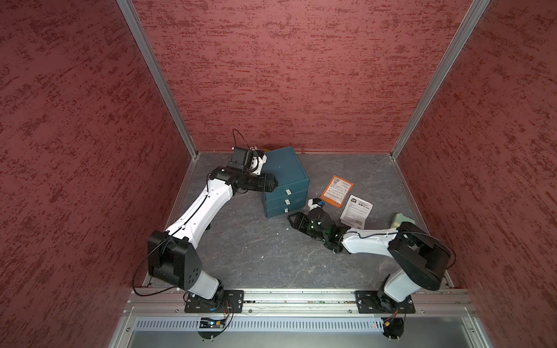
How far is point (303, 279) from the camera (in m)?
0.807
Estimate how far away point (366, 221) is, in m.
0.962
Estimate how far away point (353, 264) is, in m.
0.844
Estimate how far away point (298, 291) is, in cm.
79.0
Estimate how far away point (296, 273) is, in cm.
82.2
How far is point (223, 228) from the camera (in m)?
0.941
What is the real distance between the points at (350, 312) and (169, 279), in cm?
61.6
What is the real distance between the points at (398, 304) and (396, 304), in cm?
0.9
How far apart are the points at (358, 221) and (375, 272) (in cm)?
21.2
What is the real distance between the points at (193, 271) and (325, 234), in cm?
40.8
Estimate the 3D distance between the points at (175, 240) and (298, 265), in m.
0.541
